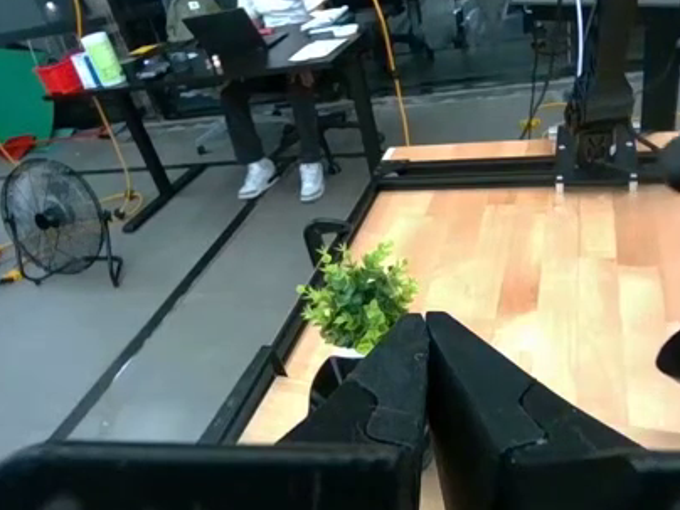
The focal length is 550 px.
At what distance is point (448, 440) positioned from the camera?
0.08 meters

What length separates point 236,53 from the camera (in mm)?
2212

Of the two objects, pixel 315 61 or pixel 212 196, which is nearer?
pixel 315 61

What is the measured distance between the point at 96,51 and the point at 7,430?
4.668 ft

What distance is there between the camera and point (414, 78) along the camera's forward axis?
11.280 feet

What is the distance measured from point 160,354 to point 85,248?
0.78 metres

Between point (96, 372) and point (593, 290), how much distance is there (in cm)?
165.3

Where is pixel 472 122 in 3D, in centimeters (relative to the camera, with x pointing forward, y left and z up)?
(283.3, -70.3, 70.4)

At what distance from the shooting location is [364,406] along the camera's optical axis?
0.07 m

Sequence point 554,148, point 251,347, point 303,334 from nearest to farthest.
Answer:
point 303,334, point 554,148, point 251,347

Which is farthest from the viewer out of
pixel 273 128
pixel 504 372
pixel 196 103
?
pixel 196 103

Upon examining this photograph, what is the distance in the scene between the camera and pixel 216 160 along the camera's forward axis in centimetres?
304.5

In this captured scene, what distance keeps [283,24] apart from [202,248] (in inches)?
41.11

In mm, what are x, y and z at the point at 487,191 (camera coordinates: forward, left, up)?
(843, -233, 101)

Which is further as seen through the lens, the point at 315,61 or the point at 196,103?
the point at 196,103

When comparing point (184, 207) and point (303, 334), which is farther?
point (184, 207)

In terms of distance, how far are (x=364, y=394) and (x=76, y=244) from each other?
250.9cm

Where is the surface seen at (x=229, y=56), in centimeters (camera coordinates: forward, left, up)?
(221.5, 44.2, 80.5)

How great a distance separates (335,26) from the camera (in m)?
2.26

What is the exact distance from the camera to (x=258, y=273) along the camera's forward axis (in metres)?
2.09

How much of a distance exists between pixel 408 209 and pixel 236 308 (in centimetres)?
120.8

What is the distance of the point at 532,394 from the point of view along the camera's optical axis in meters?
0.07

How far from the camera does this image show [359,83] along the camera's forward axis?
89.19 inches
